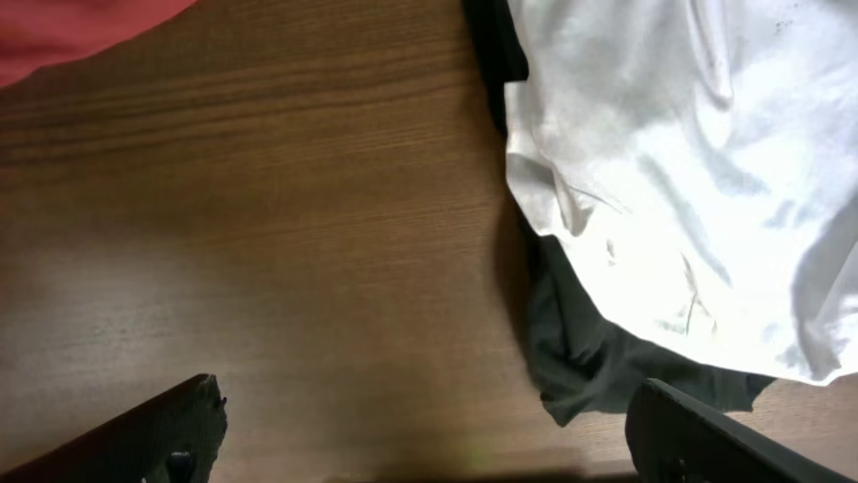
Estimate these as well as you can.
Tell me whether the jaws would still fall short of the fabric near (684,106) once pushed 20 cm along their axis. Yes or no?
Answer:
no
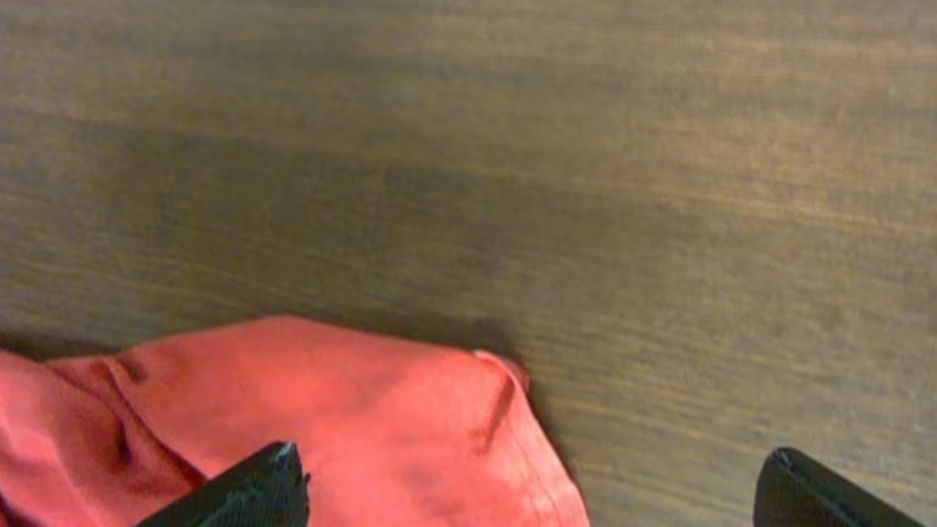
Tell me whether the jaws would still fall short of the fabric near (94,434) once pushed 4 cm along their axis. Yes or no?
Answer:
yes
